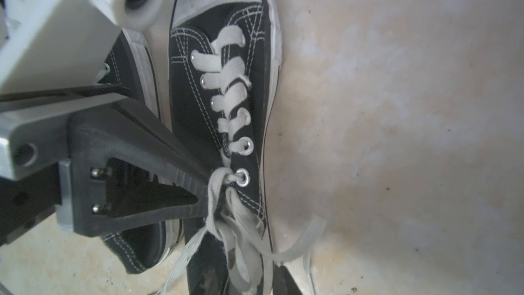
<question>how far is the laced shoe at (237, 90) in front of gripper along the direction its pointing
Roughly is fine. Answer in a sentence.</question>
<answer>The forward distance from the fingertips along the approach axis to the laced shoe at (237, 90) is 5 cm.</answer>
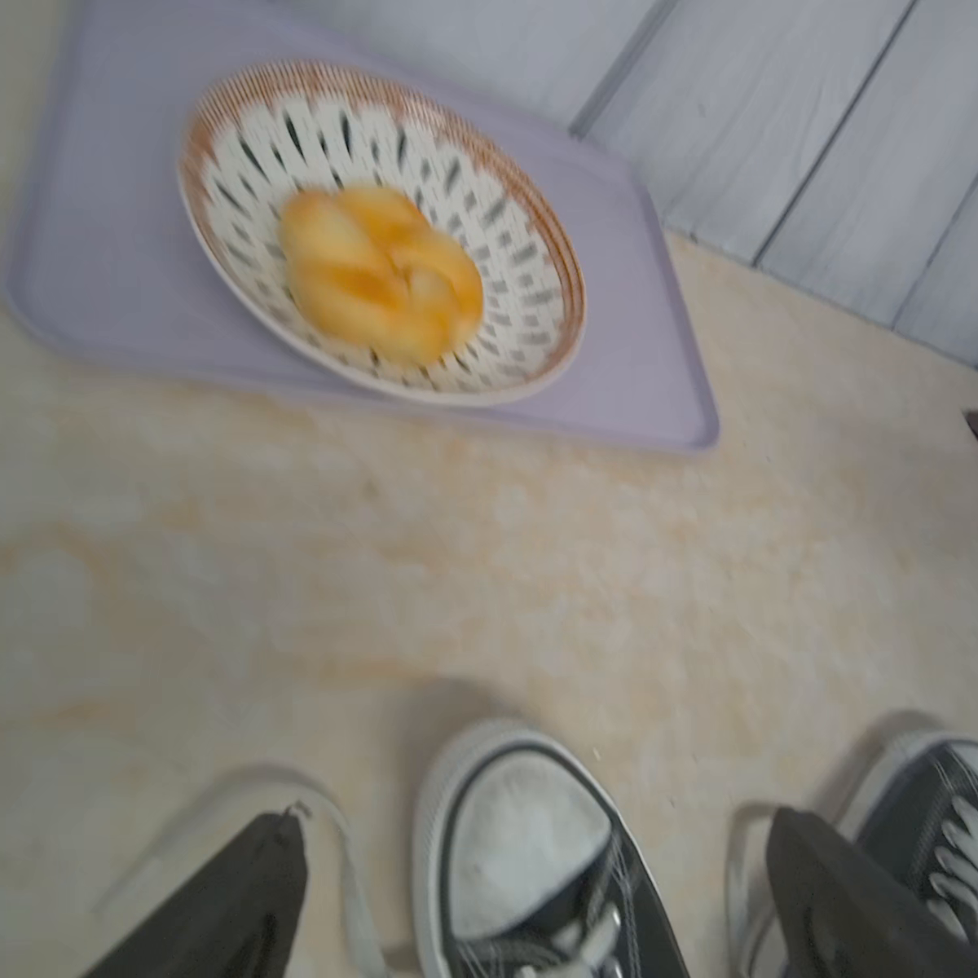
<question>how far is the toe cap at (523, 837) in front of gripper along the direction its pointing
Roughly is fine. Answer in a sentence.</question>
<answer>The forward distance from the fingertips along the approach axis to the toe cap at (523, 837) is 6 cm.</answer>
